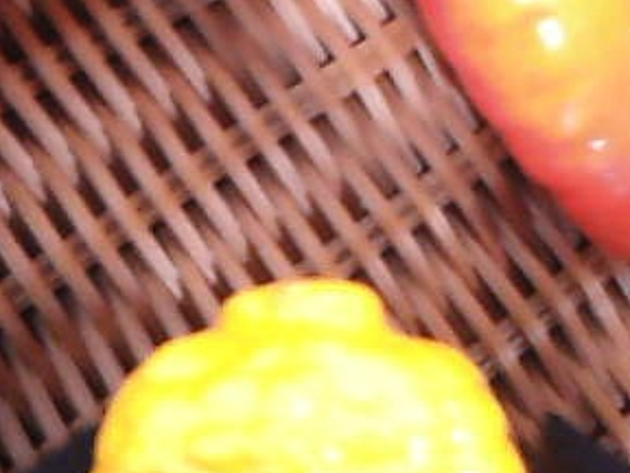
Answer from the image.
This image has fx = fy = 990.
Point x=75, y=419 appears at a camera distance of 14.2 centimetres.
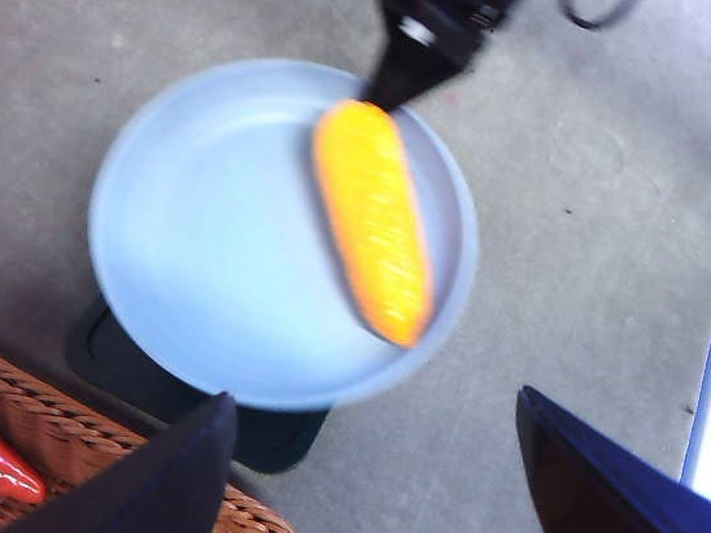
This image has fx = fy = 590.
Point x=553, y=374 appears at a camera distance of 40.4 centimetres.
